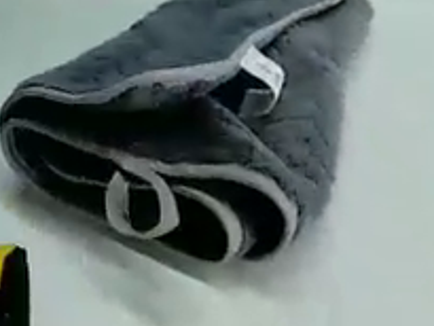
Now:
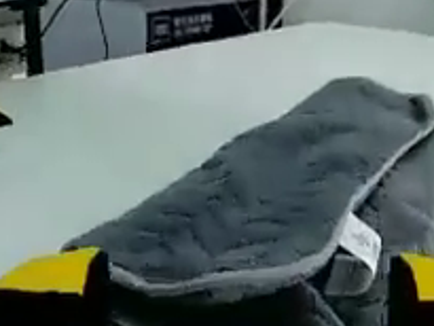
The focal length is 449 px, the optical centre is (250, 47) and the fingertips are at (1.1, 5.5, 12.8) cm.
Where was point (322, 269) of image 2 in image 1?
[227, 83]
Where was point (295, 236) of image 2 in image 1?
[204, 61]
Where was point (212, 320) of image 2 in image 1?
[135, 126]
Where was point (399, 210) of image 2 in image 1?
[302, 53]
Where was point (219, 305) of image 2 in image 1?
[139, 111]
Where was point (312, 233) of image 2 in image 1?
[218, 58]
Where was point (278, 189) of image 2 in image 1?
[193, 39]
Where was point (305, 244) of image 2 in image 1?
[210, 60]
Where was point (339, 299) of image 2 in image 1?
[249, 119]
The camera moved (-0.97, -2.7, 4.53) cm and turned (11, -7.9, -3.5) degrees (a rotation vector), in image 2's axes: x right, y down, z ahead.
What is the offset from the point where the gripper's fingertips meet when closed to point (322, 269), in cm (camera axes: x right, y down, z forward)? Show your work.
Same point in image 1: (227, 83)
Lens distortion: too large to triangulate
Depth by eye ≈ 17.0 cm
Right of the camera ≈ 3.0 cm
Down from the camera ≈ 9.3 cm
From the fingertips = (right, down, depth) - fingertips = (3.0, 9.3, 17.0) - (1.1, 5.5, 12.8) = (1.9, 3.8, 4.2) cm
Between the fingers? no
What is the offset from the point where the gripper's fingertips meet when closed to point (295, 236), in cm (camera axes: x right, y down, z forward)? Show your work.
Same point in image 1: (204, 61)
Lens distortion: too large to triangulate
Depth by eye ≈ 17.1 cm
Right of the camera ≈ 1.8 cm
Down from the camera ≈ 7.7 cm
From the fingertips = (right, down, depth) - fingertips = (1.8, 7.7, 17.1) - (1.1, 5.5, 12.8) = (0.7, 2.2, 4.3) cm
Between the fingers? no
